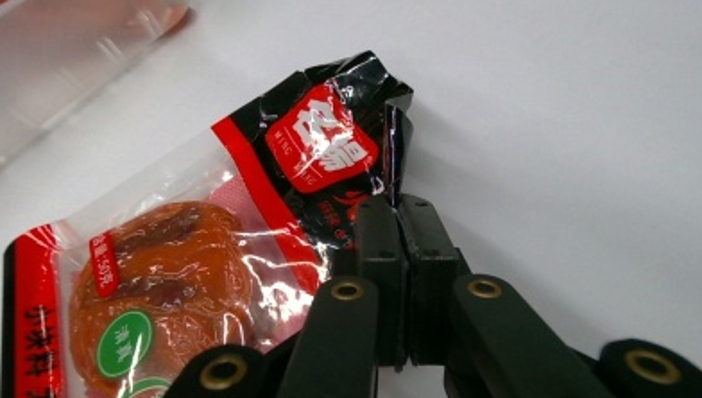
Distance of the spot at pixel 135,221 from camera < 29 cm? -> yep
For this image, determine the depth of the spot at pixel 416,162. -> approximately 14.0 cm
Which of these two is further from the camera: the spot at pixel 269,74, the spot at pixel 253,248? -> the spot at pixel 269,74
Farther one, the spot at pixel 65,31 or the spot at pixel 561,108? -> the spot at pixel 65,31
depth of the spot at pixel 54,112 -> approximately 19.4 cm
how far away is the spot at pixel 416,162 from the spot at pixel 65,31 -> approximately 17.0 cm
